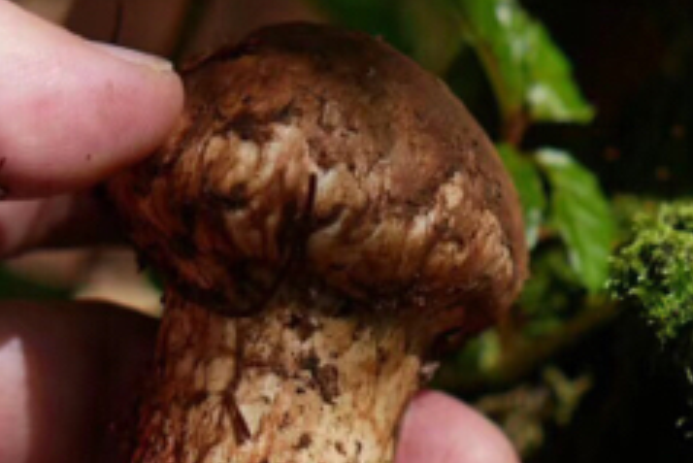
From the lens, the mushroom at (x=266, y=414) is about 22.6 cm away.
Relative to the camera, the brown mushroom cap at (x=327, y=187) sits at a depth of 21.2 cm.
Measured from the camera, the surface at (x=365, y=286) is 22.1 cm away.
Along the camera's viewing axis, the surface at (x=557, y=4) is 27.3 cm out.
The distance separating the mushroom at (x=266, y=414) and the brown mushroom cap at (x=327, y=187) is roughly 3.1 cm.
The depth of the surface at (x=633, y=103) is 26.5 cm.
